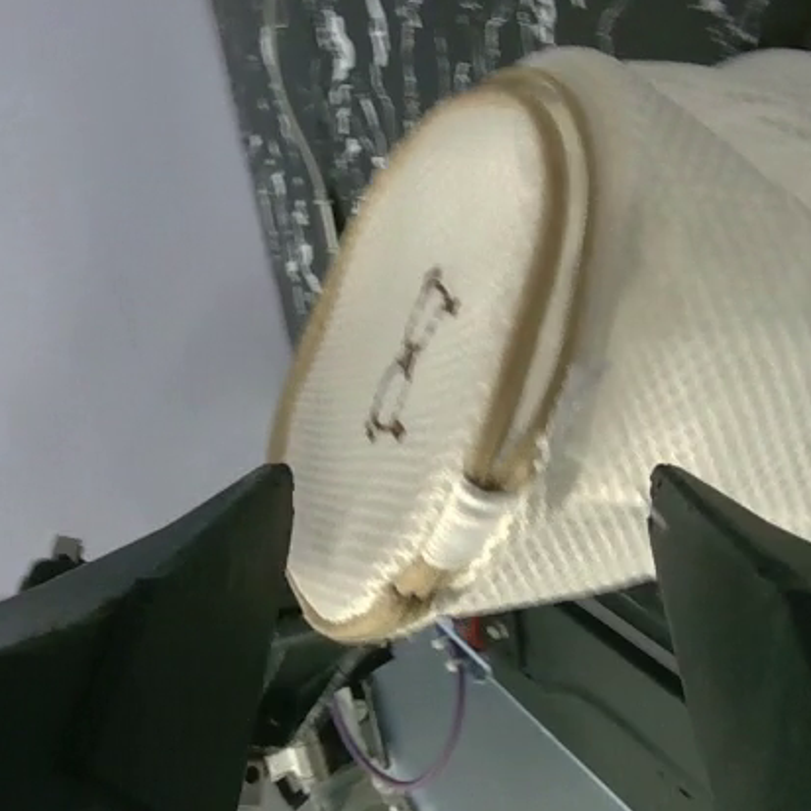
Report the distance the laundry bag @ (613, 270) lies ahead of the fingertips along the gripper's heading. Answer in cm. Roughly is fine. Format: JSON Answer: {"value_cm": 4}
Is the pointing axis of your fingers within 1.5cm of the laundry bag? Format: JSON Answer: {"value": false}
